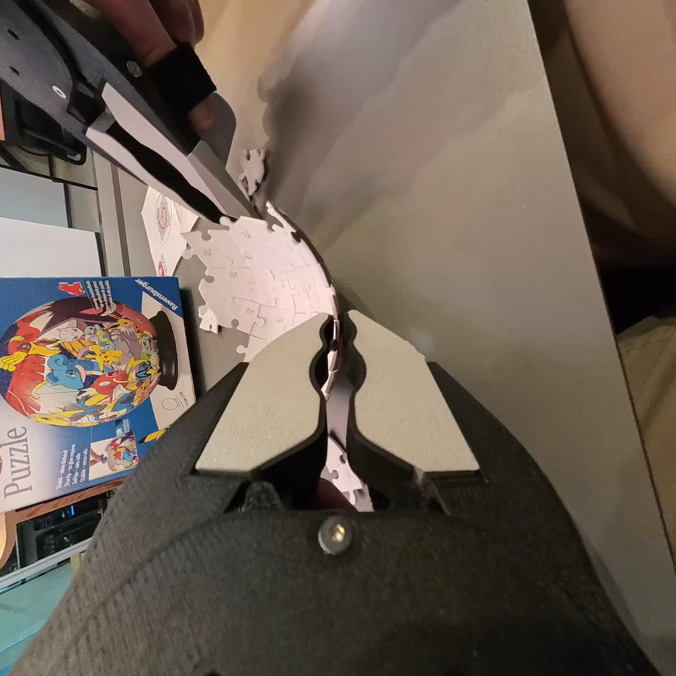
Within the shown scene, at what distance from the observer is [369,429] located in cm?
7.2

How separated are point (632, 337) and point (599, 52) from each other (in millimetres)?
109

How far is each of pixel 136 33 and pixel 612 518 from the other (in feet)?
0.93

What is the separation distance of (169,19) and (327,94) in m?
0.09

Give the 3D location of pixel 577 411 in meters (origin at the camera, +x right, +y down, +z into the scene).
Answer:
(0.084, 0.026, 0.099)

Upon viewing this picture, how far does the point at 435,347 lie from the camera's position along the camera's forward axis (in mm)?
132

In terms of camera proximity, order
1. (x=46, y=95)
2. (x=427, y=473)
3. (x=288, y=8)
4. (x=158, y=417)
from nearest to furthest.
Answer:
1. (x=427, y=473)
2. (x=46, y=95)
3. (x=288, y=8)
4. (x=158, y=417)

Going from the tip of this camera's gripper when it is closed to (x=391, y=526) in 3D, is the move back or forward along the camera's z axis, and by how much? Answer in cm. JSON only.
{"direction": "back", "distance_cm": 9.3}

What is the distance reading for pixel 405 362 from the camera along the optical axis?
0.09 meters

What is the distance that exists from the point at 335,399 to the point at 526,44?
0.580 ft

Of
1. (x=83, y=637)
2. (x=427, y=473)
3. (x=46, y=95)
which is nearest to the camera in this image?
(x=83, y=637)

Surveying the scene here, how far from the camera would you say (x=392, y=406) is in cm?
7.8

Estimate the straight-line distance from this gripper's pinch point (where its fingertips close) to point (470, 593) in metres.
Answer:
0.11

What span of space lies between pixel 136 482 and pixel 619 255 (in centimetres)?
18.0

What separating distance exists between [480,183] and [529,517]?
11.6cm

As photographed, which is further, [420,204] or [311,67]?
[311,67]

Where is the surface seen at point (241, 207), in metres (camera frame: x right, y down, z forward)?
(-0.068, -0.092, 0.200)

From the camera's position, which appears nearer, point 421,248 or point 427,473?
point 427,473

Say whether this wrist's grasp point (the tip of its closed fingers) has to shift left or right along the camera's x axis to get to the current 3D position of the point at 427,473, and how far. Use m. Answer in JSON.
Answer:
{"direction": "right", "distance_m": 0.019}

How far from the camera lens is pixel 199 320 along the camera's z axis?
31.0 cm

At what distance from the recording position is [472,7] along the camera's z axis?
0.11m

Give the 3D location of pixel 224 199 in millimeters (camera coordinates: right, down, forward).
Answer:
(-77, -93, 191)

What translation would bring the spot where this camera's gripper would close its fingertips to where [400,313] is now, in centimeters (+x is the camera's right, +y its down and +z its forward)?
(3.1, -0.2, 0.0)

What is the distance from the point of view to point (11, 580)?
10.583ft

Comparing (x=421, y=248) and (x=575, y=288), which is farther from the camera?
(x=421, y=248)

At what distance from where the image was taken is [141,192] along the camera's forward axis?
41.8 centimetres

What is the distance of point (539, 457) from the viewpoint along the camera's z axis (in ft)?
0.35
